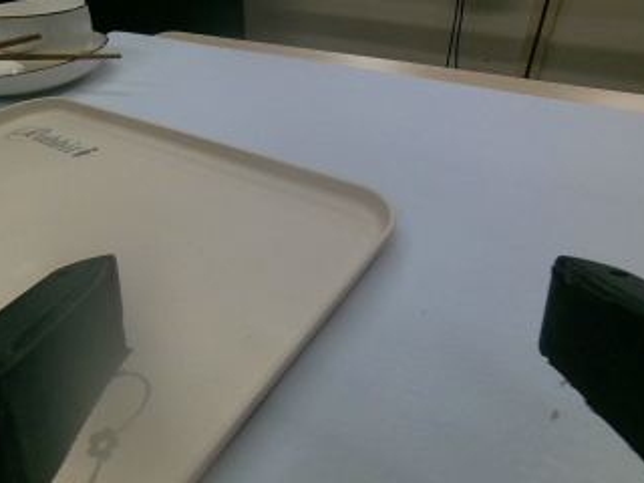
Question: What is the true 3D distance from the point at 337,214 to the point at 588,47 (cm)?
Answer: Approx. 169.3cm

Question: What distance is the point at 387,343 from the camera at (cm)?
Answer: Approx. 18.9cm

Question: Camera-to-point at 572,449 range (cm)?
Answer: Approx. 15.3cm

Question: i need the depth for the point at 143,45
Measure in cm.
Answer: Approx. 56.3cm

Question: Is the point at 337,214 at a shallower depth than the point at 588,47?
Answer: Yes

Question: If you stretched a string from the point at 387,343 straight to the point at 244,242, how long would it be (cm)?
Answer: Approx. 9.6cm

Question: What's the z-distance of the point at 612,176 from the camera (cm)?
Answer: Approx. 29.1cm

